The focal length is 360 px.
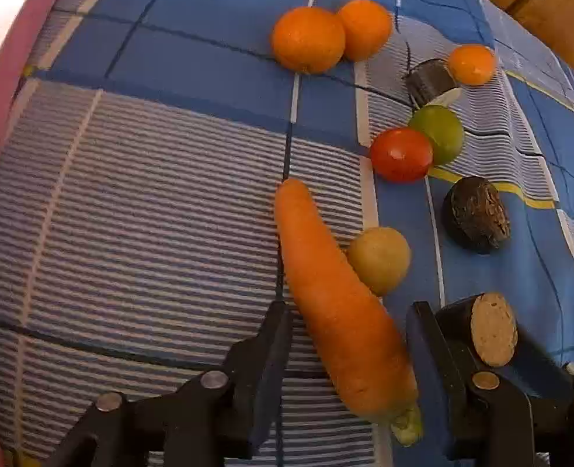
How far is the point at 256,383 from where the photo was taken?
8.2cm

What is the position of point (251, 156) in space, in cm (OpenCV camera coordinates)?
(-1.6, -3.3, 15.3)

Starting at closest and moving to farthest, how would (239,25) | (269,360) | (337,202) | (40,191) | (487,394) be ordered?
(487,394) < (269,360) < (40,191) < (337,202) < (239,25)

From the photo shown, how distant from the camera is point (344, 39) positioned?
16.9 centimetres

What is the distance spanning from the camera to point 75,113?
131mm

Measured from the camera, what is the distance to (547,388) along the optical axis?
120mm

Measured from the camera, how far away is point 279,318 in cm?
10.8

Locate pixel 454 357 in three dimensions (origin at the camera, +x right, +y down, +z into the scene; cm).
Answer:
(4.3, 3.4, 8.4)

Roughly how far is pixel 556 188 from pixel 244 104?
246mm

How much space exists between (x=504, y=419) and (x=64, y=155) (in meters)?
0.166

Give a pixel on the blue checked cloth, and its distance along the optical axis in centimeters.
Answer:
[210,3], 17.8 centimeters

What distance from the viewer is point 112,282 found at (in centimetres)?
11.4

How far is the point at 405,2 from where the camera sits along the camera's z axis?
0.245 metres

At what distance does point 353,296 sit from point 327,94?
0.384 feet

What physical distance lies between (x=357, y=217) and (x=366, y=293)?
0.160 feet

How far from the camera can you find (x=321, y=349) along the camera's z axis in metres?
0.117

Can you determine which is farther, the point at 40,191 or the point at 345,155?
the point at 345,155

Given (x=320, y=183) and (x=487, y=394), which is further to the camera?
(x=320, y=183)
